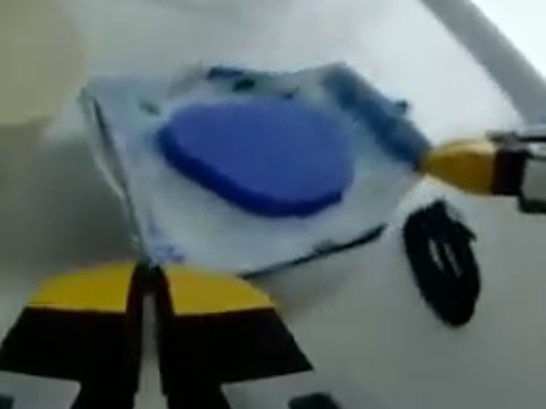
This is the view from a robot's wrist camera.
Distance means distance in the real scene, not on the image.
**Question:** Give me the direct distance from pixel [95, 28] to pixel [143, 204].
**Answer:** I'd say 17.4 cm.

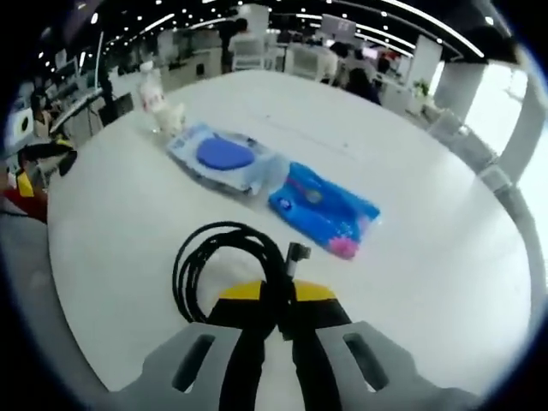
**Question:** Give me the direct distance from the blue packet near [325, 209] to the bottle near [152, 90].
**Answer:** I'd say 42.5 cm.

